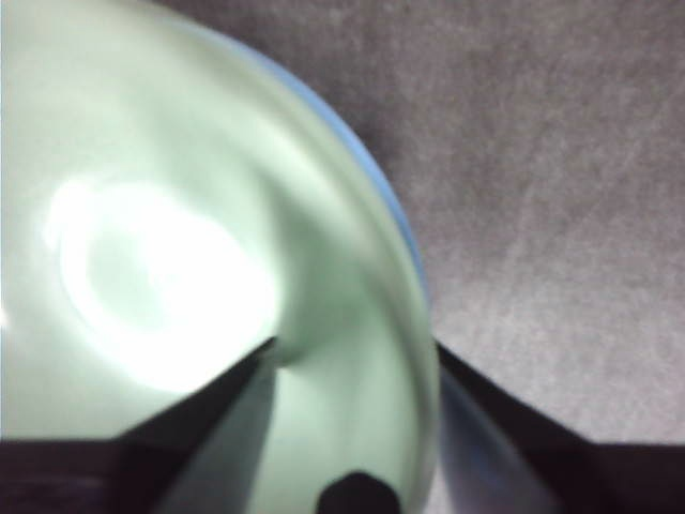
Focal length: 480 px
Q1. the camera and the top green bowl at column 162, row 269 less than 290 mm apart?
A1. Yes

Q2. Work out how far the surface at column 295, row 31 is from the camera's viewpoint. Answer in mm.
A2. 146 mm

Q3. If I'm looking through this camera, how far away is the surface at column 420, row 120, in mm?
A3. 146 mm

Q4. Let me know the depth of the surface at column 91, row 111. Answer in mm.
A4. 132 mm

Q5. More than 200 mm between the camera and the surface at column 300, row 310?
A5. No

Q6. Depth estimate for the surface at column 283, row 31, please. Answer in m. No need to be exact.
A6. 0.15 m

